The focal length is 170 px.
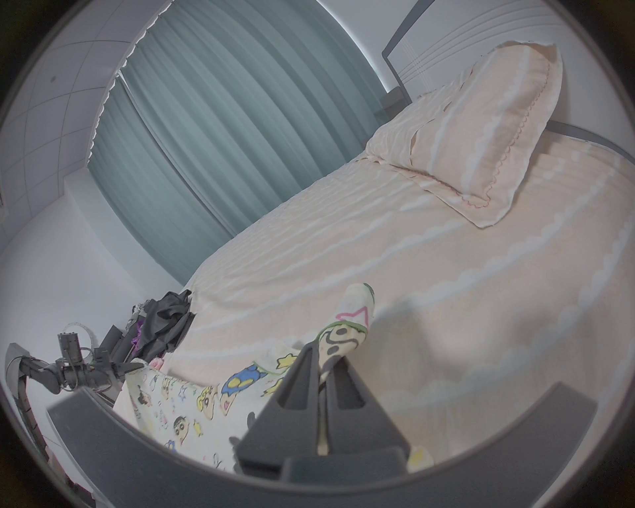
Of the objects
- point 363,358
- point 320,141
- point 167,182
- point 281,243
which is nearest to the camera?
point 363,358

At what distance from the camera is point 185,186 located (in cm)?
132.2

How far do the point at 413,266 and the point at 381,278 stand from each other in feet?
0.12

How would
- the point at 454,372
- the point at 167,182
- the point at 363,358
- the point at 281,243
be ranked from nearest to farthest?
the point at 454,372
the point at 363,358
the point at 281,243
the point at 167,182

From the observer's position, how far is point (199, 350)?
0.947 feet

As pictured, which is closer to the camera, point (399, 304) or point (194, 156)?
point (399, 304)

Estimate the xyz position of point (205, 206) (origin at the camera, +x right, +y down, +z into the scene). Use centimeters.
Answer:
(-108.2, -45.6, 143.9)

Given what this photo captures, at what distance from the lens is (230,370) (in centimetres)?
20.2

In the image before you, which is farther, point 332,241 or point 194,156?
point 194,156

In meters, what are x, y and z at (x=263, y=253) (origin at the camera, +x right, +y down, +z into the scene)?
(-0.161, -0.003, 0.499)

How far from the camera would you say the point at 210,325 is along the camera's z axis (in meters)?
0.35

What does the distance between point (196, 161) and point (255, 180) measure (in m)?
0.60

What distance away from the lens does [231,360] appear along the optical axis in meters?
0.22

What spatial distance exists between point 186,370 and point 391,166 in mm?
697

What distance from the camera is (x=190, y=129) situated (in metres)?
1.02

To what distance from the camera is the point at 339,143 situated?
1129 millimetres

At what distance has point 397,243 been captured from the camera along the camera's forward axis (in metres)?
0.20

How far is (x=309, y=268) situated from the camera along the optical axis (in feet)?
0.94

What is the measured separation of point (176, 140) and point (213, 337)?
5.711 feet

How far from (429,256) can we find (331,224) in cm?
22.9

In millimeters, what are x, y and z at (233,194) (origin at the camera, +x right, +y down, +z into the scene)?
(-739, -524, 1361)

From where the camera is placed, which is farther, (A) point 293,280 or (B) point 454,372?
(A) point 293,280

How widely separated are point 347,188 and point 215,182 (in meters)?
1.35
